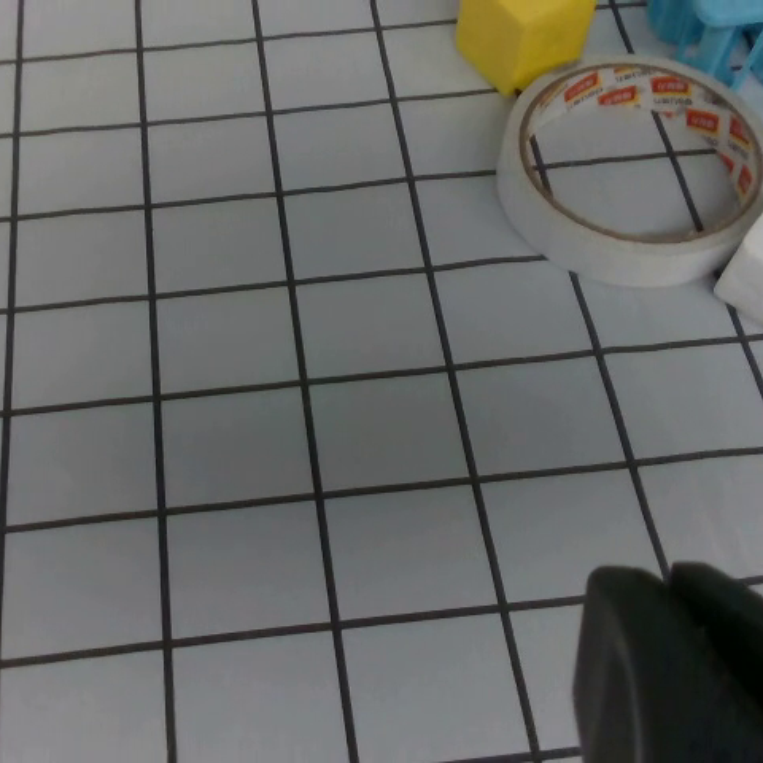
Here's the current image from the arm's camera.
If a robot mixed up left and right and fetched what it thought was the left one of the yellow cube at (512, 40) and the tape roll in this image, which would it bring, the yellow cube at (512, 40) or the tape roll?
the tape roll

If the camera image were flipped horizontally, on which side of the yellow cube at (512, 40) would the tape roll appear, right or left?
left

